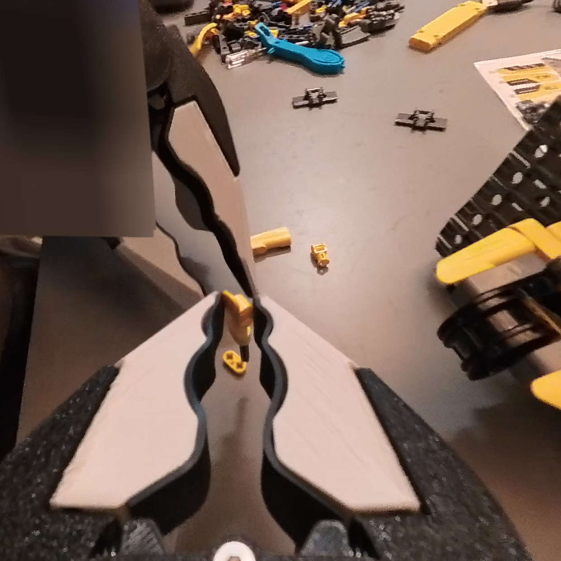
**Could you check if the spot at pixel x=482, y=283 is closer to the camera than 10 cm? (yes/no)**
No.

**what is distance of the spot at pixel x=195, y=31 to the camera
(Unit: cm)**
45.1 cm, roughly.

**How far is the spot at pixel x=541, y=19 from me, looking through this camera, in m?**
The spot at pixel x=541, y=19 sits about 0.416 m away.

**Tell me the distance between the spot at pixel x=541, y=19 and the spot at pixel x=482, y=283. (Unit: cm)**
Just about 40.5 cm.

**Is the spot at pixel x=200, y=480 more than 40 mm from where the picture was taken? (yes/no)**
Yes.

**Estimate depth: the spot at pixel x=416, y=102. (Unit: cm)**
The spot at pixel x=416, y=102 sits about 34.5 cm away.

